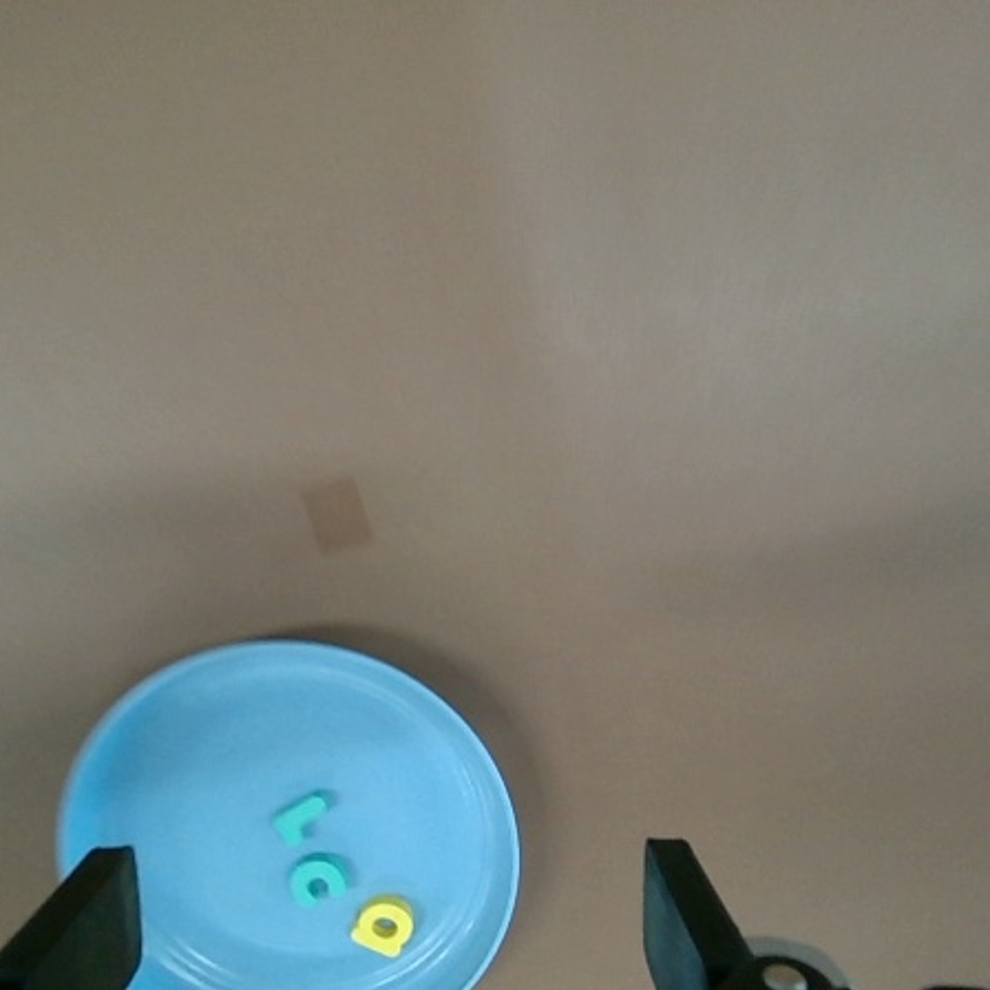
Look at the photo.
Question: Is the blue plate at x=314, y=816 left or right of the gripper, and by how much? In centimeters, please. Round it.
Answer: Left by 5 centimeters.

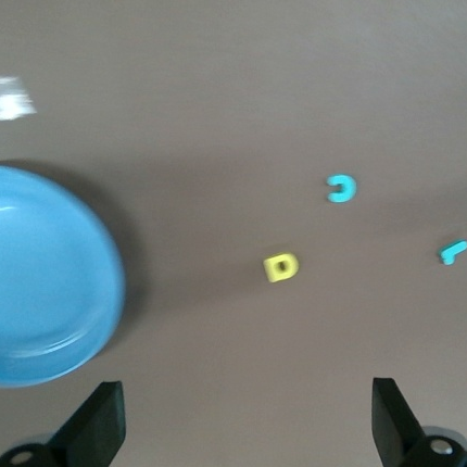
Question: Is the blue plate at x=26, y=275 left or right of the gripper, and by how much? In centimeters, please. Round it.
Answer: Left by 21 centimeters.

